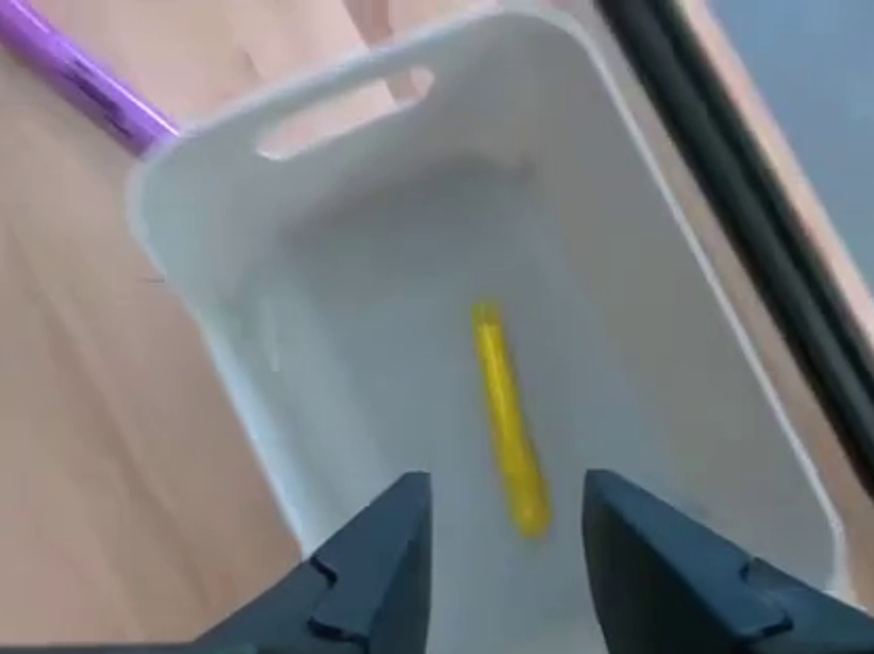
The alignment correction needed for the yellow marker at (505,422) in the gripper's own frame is 1.0 centimeters right and 4.9 centimeters down.
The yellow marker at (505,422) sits 14.6 centimeters from the gripper's fingertips.
